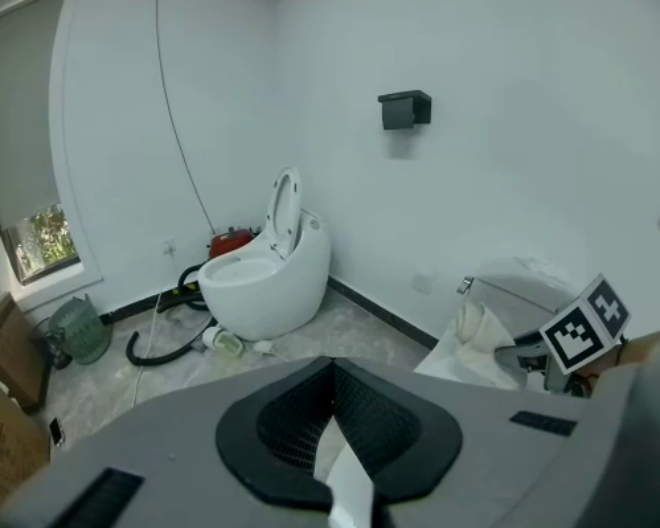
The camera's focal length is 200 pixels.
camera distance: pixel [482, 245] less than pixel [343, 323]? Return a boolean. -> true
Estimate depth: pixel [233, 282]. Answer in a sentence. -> The camera is 31.7 inches from pixel [233, 282].
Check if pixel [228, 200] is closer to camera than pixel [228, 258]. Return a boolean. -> false
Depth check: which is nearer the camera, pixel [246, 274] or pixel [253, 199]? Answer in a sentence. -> Pixel [246, 274] is in front.
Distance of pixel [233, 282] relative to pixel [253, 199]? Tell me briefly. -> About 36.1 inches, straight-line.
